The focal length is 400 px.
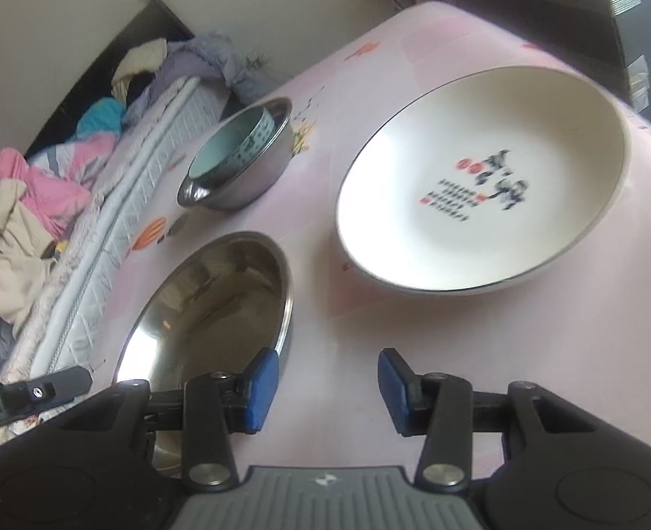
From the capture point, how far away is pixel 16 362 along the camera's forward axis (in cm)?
53.5

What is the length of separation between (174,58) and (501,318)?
1.75m

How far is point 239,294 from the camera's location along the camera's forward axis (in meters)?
0.31

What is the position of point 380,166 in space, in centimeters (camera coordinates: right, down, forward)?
(3.8, -6.9, 27.0)

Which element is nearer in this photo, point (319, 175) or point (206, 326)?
point (206, 326)

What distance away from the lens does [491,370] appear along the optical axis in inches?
6.59

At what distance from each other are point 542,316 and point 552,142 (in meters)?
0.11

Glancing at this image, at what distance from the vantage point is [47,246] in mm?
886

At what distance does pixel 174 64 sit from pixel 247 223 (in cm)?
141.0

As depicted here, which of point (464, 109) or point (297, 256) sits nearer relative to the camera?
point (464, 109)

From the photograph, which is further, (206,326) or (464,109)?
(206,326)

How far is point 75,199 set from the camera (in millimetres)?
1010

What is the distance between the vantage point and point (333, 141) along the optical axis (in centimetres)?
38.5

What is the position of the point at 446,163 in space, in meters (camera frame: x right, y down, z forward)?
(0.082, -0.068, 0.254)

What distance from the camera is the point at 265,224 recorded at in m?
0.36

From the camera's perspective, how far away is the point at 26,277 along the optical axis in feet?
2.73

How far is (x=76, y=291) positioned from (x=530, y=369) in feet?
2.73

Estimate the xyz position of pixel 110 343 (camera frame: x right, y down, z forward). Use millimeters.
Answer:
(-257, 93, 423)

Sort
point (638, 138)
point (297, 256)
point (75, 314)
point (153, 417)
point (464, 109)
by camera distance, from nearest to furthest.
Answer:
point (153, 417), point (638, 138), point (464, 109), point (297, 256), point (75, 314)

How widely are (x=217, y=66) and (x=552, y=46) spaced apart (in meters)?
1.28

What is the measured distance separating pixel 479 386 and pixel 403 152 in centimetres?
17.2

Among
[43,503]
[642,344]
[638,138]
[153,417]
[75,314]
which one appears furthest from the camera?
[75,314]

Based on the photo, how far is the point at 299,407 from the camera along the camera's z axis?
220 mm
